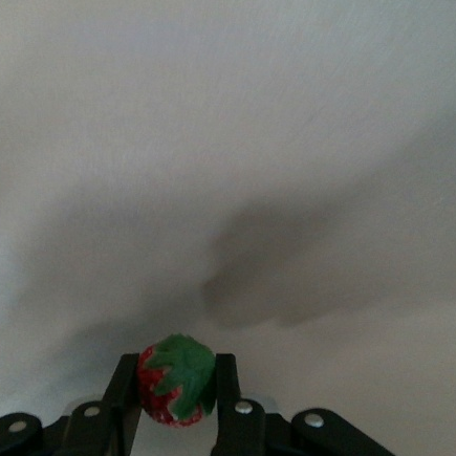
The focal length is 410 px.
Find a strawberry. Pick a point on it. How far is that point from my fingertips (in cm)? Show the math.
Where the fingertips would meet: pixel (178, 375), depth ≈ 16.4 cm
Strawberry: pixel (177, 383), depth ≈ 14.1 cm
Ahead = object depth − fingertip depth = 14.1 − 16.4 = -2.3 cm
Right of the fingertips ≈ 0.1 cm
Down from the fingertips ≈ -0.6 cm
Total distance = √(ahead² + right² + down²) = √((-2.3)² + 0.1² + (-0.6)²) = 2.4 cm
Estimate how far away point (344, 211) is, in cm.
17.2
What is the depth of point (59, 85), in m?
0.178
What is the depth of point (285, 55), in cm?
15.8
